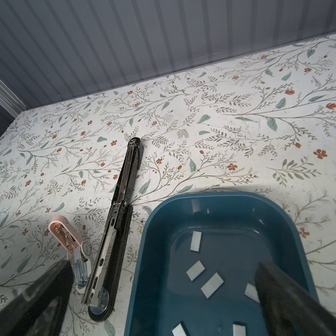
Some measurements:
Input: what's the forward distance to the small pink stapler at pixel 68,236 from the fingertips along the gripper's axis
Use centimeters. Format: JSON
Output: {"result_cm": 15.5}
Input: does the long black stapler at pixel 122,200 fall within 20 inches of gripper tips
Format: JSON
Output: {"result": true}
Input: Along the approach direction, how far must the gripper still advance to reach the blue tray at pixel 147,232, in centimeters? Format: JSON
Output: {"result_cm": 10.8}
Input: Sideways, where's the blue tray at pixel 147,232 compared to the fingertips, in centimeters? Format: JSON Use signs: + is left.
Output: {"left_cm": 1.9}
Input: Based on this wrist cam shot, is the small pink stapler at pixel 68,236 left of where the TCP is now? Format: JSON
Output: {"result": true}
